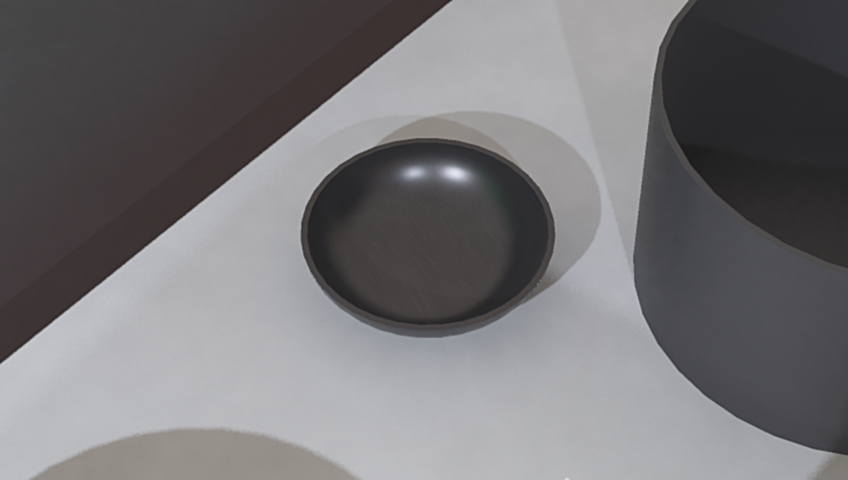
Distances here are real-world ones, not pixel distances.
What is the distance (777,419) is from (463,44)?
27.6cm

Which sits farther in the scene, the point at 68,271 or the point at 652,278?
the point at 68,271

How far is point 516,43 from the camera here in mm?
818

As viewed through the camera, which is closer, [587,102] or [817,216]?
[817,216]

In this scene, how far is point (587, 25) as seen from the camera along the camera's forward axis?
2.713ft

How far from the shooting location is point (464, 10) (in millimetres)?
835

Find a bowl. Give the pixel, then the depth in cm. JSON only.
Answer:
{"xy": [427, 237], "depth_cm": 72.5}

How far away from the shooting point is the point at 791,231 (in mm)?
727

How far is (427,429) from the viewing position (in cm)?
66.0

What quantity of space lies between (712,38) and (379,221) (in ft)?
0.571

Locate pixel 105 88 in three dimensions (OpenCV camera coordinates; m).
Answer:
(-0.152, -0.072, 0.742)

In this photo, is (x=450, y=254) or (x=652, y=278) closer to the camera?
(x=652, y=278)

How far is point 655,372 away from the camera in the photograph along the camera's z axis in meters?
0.679

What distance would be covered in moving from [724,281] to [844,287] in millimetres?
54

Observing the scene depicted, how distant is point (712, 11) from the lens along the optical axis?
0.683m

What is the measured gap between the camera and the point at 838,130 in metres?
0.770

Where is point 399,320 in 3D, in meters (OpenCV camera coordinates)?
(-0.011, 0.036, 0.690)

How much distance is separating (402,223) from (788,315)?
8.01 inches
